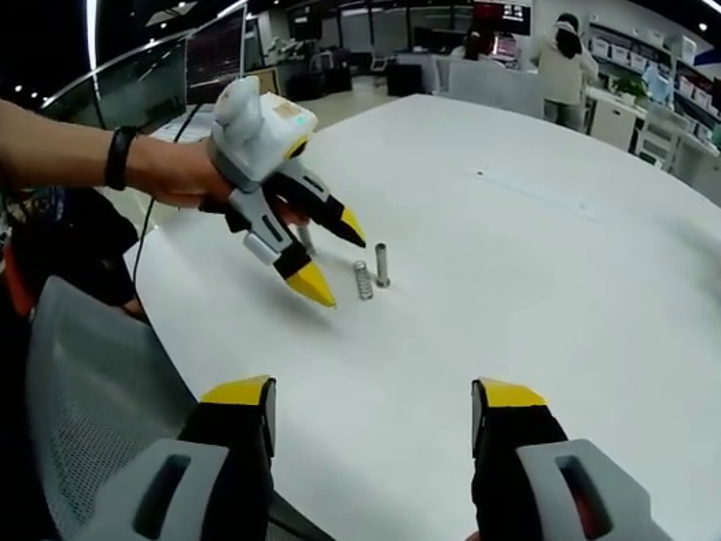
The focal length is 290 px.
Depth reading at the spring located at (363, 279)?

about 0.349 m

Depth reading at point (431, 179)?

about 0.512 m

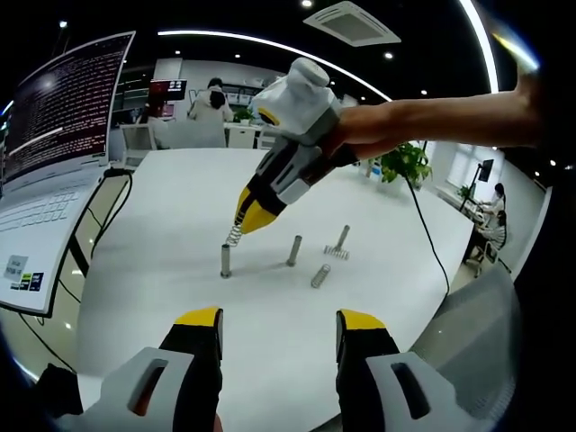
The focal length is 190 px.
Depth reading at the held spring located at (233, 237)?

about 0.238 m

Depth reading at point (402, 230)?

about 0.543 m

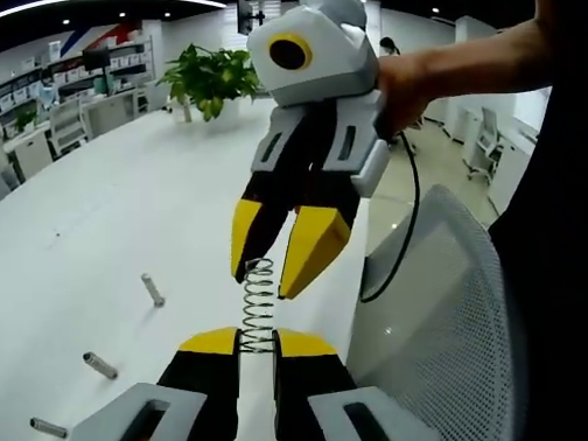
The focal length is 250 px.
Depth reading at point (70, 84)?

about 2.880 m

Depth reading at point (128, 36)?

about 3.820 m

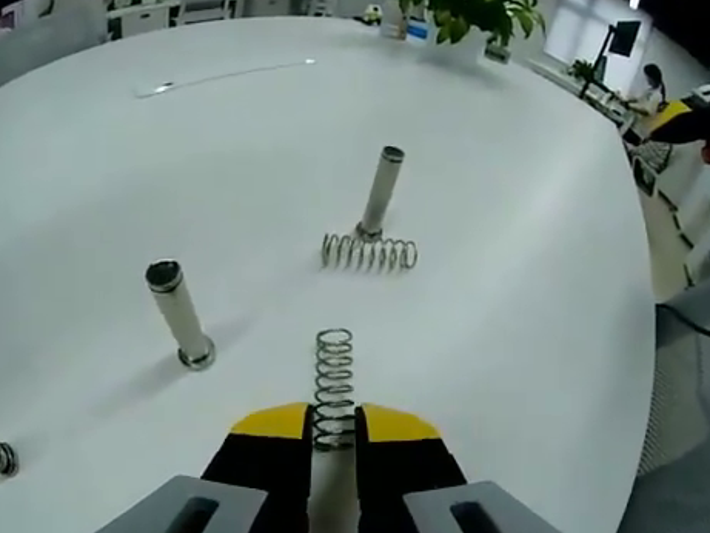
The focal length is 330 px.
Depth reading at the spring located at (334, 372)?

about 0.136 m

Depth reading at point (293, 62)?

about 0.434 m

